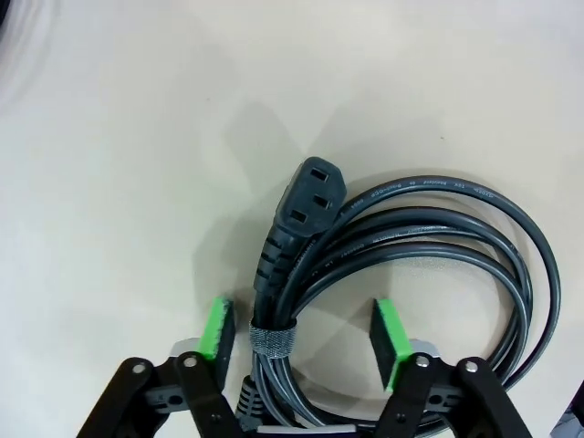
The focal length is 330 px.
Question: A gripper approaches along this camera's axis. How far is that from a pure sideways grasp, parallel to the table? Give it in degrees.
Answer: 75°.

